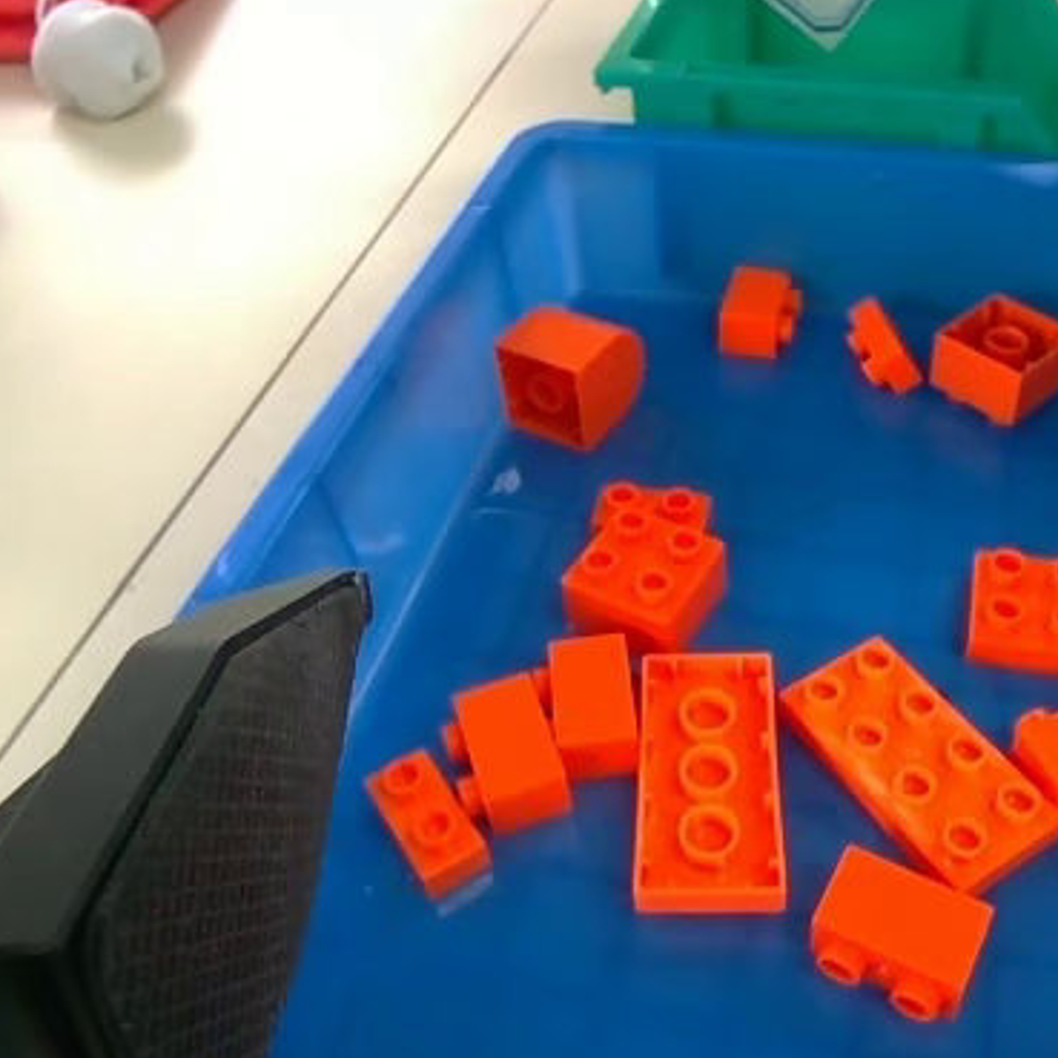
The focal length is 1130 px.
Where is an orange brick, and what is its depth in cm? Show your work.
Pixel: (706, 792)
Endpoints: (637, 782), (778, 782)
Span in the image = 778 − 637 = 141 px
Actual span ≈ 3.0 cm
Depth = focal length × actual span / span in the image = 1130 × 3.0 / 141 = 24.0 cm
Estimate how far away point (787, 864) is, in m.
0.23
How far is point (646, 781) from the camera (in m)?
0.23
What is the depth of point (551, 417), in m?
0.33
